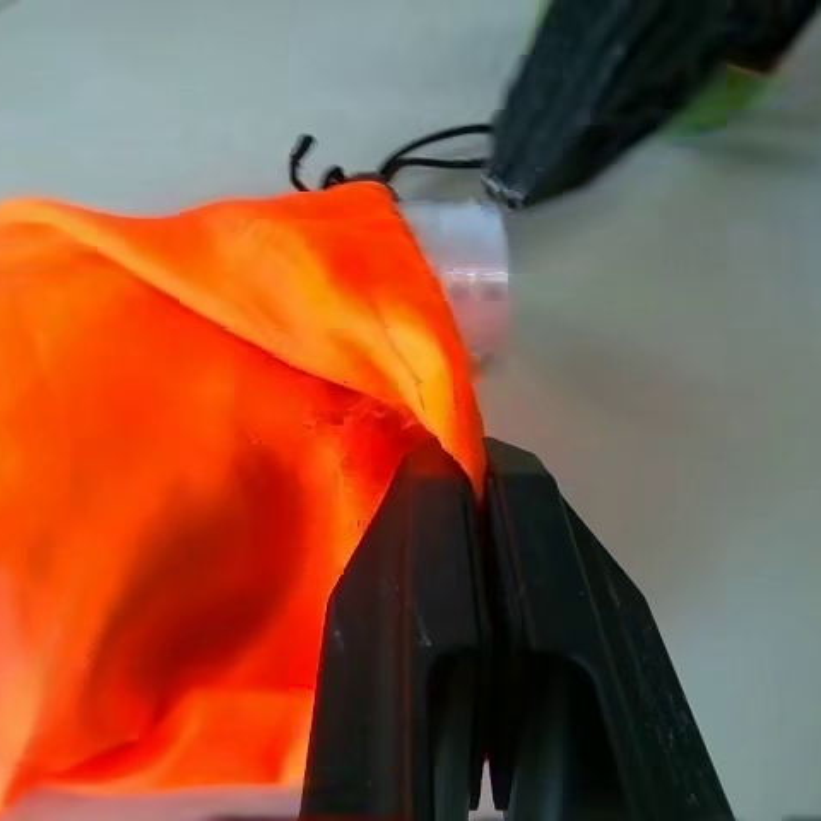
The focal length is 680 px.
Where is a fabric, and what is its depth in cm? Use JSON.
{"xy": [156, 368], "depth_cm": 10.7}
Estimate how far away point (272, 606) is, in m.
0.10
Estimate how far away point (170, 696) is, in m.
0.10
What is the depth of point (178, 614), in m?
0.10
